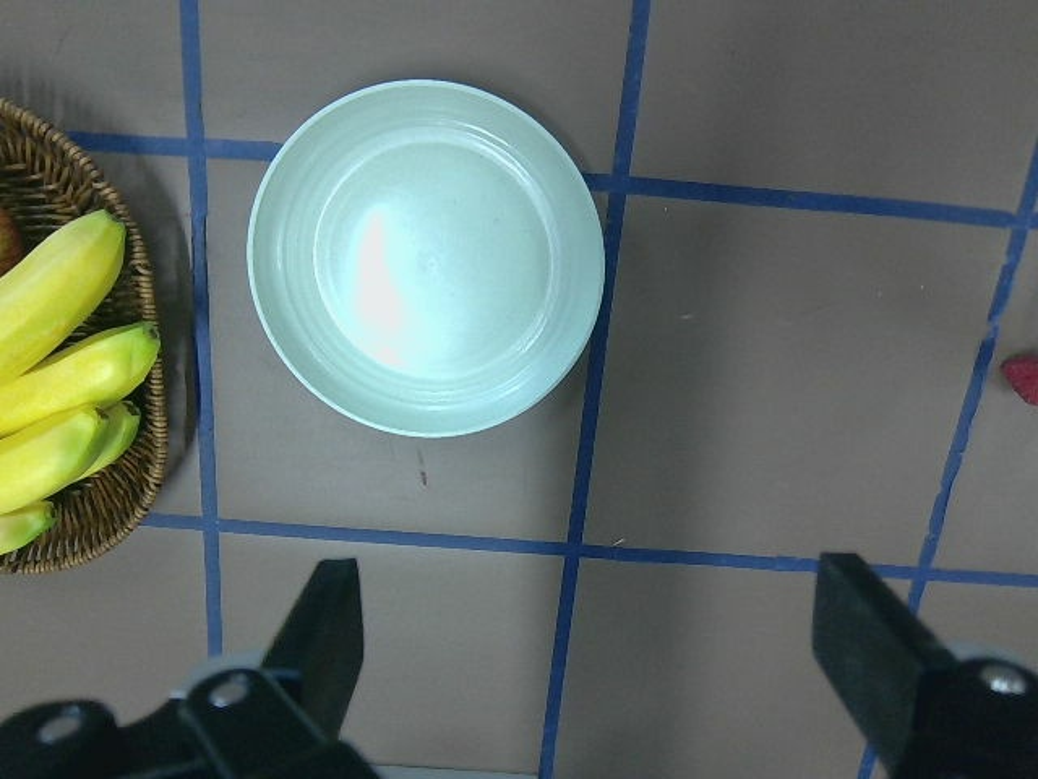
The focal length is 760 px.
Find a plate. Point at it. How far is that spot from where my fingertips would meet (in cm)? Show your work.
Where the fingertips would meet: pixel (586, 571), depth ≈ 15.9 cm
Plate: pixel (425, 258), depth ≈ 44.1 cm
Ahead = object depth - fingertip depth = 44.1 - 15.9 = 28.2 cm
Right of the fingertips ≈ -7.3 cm
Down from the fingertips ≈ -11.3 cm
Straight-line distance = sqrt(ahead^2 + right^2 + down^2) = sqrt(28.2^2 + (-7.3)^2 + (-11.3)^2) = 31.2 cm
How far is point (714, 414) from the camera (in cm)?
47.8
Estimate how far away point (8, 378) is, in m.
0.391
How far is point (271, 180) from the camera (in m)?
0.407
